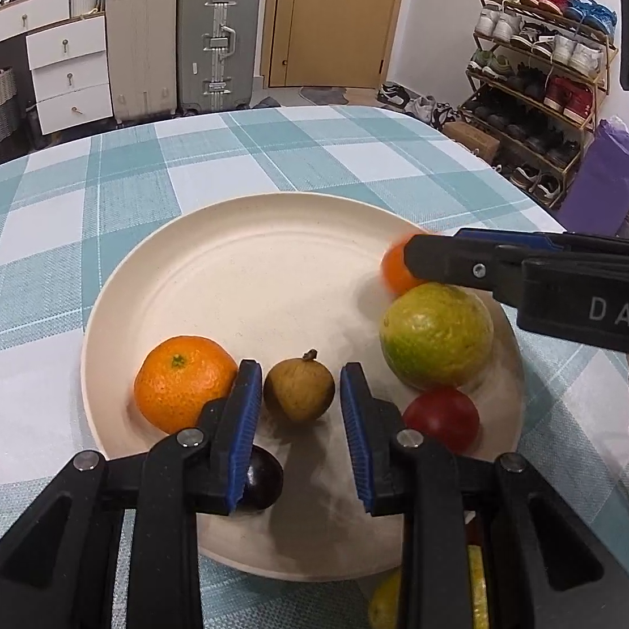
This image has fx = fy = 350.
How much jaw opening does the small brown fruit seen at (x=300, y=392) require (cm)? Around 2.5 cm
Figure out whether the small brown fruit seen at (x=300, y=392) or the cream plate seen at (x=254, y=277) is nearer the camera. The small brown fruit
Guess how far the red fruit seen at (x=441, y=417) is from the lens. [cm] Around 13.3 cm
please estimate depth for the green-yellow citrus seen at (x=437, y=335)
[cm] Around 13.6 cm
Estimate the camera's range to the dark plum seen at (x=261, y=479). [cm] Around 11.5 cm
